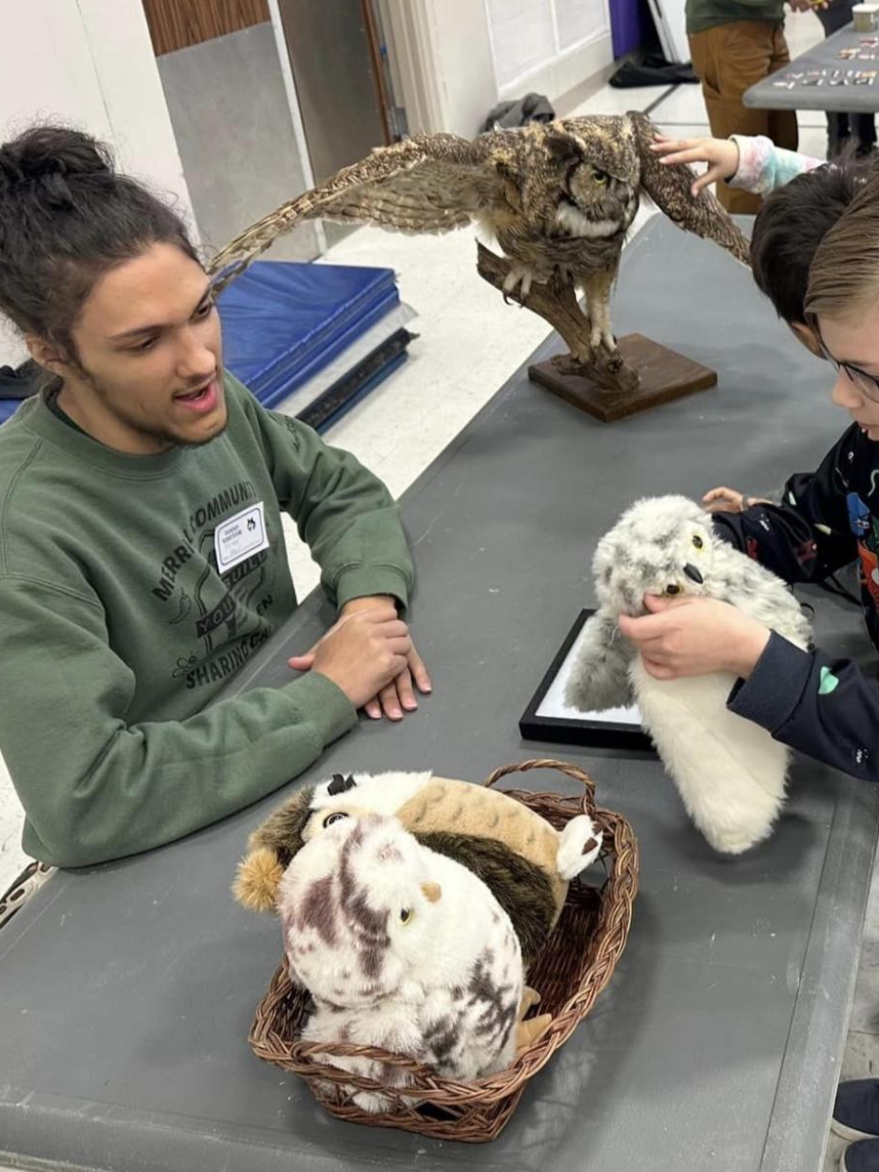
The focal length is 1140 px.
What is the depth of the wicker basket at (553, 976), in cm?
83.3
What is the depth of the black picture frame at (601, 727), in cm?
115.9
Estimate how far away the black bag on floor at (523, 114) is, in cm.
546.9
